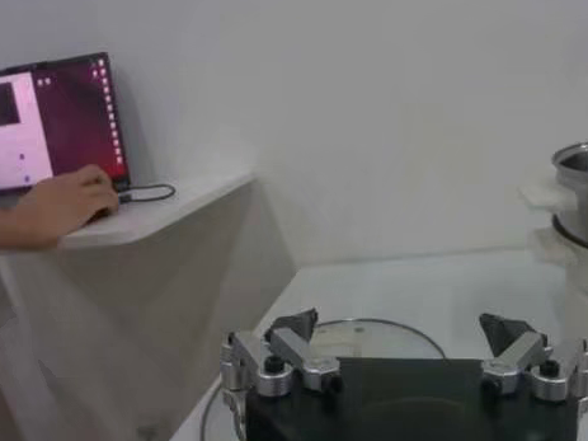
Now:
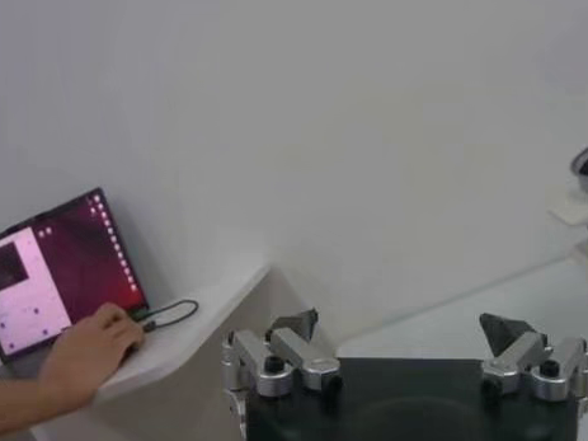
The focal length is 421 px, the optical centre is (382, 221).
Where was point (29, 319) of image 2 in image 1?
[14, 162]
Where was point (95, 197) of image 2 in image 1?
[100, 61]
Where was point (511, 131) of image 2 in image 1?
[518, 110]
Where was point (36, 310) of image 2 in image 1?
[21, 155]
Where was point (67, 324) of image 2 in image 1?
[49, 175]
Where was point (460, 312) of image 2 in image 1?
[420, 273]
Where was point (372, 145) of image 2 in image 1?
[382, 85]
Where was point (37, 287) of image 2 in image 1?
[26, 134]
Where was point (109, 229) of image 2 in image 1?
[107, 97]
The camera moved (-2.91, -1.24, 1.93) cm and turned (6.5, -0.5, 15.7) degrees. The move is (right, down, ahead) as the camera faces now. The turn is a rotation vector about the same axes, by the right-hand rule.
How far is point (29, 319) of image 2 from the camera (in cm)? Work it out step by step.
In image 1: (14, 162)
Lens distortion: small
Corrected for the turn = (14, 162) rotated by (-6.5, 0.5, -15.7) degrees = (23, 310)
Shift in y = 310 - 319 = -9 px, too small to triangulate
Estimated depth ≈ 81.5 cm
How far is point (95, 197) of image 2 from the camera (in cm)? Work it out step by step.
In image 1: (100, 61)
Lens distortion: small
Corrected for the turn = (100, 61) rotated by (-6.5, 0.5, -15.7) degrees = (87, 192)
Shift in x = 87 - 95 = -8 px, too small to triangulate
Estimated depth ≈ 77.7 cm
